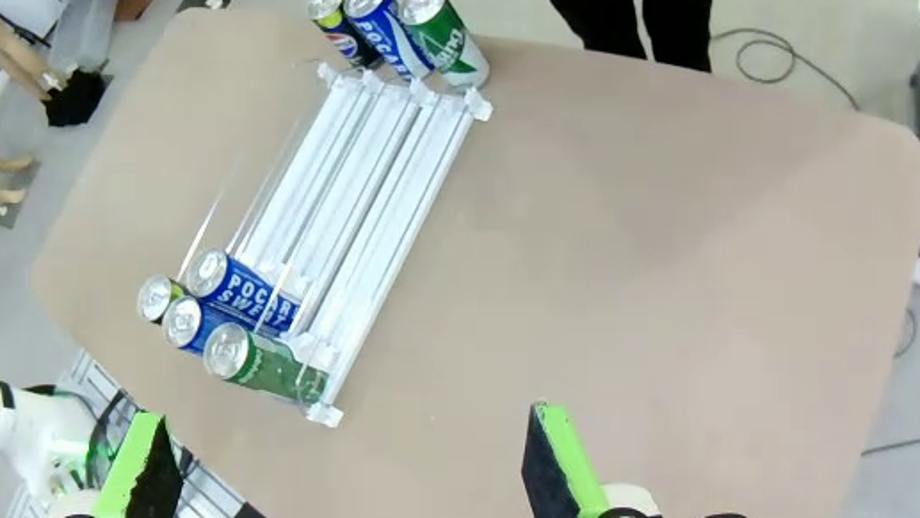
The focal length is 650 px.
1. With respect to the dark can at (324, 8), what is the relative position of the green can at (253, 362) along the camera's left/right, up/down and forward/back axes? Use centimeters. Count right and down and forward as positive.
-5.1, 37.1, -17.5
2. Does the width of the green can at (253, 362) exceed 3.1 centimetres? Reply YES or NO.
YES
